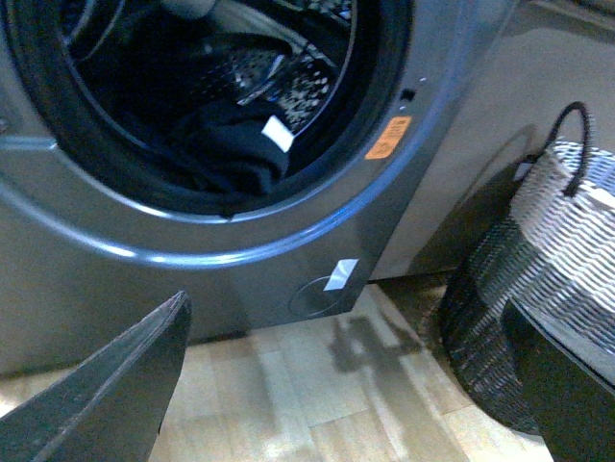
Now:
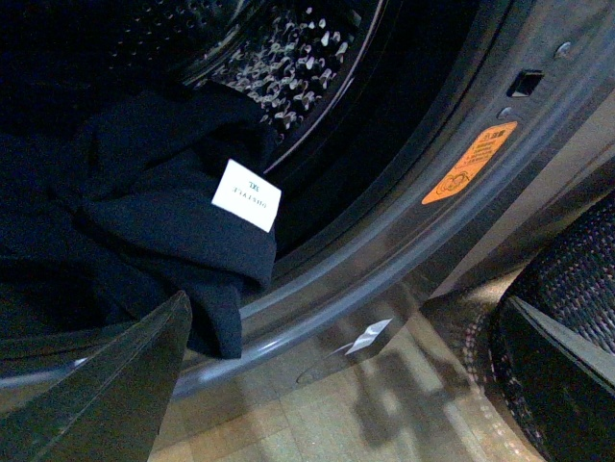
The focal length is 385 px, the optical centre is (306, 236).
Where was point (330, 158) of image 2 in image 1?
[321, 134]
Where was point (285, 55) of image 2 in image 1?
[300, 98]
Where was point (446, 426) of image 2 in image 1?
[398, 369]
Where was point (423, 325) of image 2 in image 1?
[388, 304]
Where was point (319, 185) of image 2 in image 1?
[314, 147]
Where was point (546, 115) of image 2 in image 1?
[426, 114]
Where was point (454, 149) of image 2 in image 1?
[379, 124]
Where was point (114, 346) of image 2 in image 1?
on the gripper
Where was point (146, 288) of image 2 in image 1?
[223, 176]
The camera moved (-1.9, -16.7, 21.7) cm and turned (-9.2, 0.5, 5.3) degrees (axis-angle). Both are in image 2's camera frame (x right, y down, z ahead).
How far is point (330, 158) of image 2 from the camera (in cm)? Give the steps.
Match in image 1: (321, 134)
Lens distortion: small
Without the rotation = (321, 134) rotated by (9.2, -0.5, -5.3) degrees = (305, 64)
Parallax in y = 64 - 158 = -94 px
Pixels from centre = 64 - 236 = -172 px
Depth = (focal length · move down - pixels from centre · move ahead) / parallax = (385 · (-16.7) - (-172) · 21.7) / (-94) = (-6429.5 - (-3732.4)) / (-94) = -2697.1 / (-94) = 28.7 cm
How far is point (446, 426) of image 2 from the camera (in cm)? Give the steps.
Match in image 1: (398, 369)
Lens distortion: small
Without the rotation = (398, 369) rotated by (9.2, -0.5, -5.3) degrees = (400, 294)
Parallax in y = 294 - 426 = -132 px
Pixels from centre = 294 - 236 = 58 px
Depth = (focal length · move down - pixels from centre · move ahead) / parallax = (385 · (-16.7) - 58 · 21.7) / (-132) = (-6429.5 - 1258.6) / (-132) = -7688.1 / (-132) = 58.2 cm
